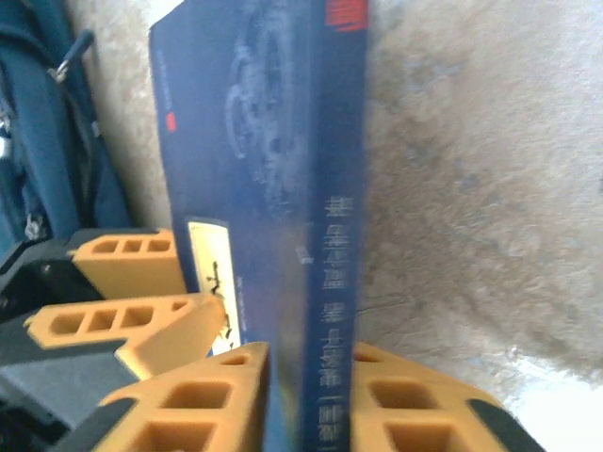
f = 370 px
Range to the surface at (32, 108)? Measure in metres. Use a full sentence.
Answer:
From where the picture was taken, the surface at (32, 108) is about 0.206 meters away.
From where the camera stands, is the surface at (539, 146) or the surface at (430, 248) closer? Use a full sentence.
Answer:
Between the surface at (539, 146) and the surface at (430, 248), the lens is nearest to the surface at (539, 146).
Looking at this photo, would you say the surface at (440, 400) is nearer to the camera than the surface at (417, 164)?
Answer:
yes
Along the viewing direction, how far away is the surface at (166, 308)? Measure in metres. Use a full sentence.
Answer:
The camera is separated from the surface at (166, 308) by 0.135 meters.
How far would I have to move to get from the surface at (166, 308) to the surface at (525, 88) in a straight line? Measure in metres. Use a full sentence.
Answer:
The vector from the surface at (166, 308) to the surface at (525, 88) has a length of 0.128 meters.
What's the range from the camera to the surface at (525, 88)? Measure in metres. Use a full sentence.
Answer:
The estimated depth of the surface at (525, 88) from the camera is 0.083 meters.
